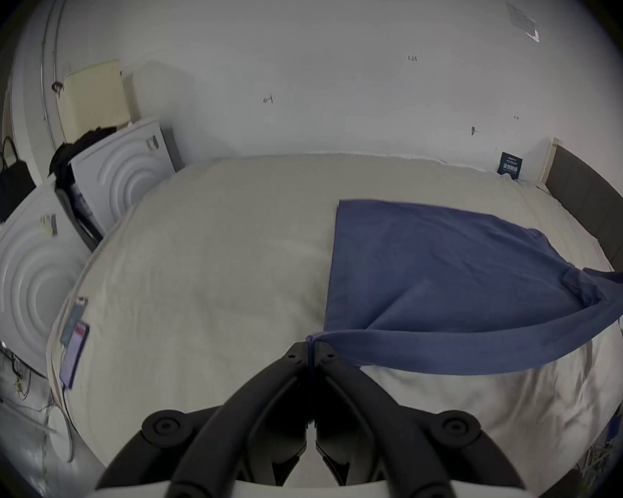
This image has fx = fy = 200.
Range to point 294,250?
36.1 centimeters from the camera.
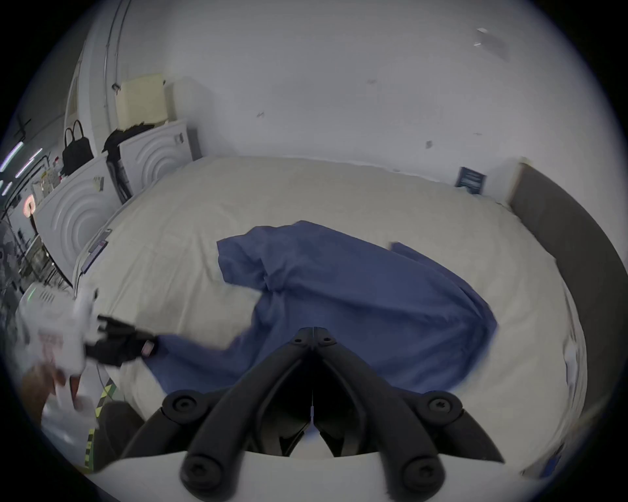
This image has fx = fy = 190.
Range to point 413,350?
21.6 centimeters from the camera.
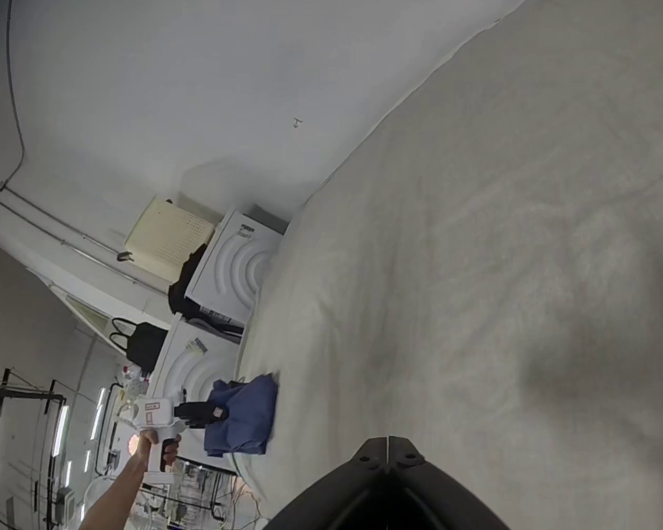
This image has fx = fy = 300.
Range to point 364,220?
54.7 centimeters from the camera.
